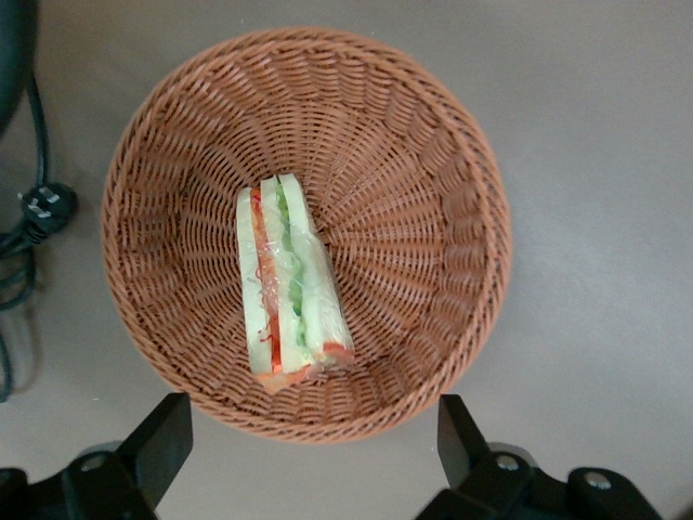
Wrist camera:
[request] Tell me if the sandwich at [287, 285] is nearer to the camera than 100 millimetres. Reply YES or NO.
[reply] NO
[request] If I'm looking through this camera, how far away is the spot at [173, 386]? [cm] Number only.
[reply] 32.2
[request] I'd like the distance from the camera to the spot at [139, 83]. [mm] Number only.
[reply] 343
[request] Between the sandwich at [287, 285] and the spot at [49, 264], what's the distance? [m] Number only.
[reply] 0.269
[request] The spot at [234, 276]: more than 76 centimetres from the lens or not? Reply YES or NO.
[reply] NO
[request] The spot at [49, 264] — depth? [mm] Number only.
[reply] 381
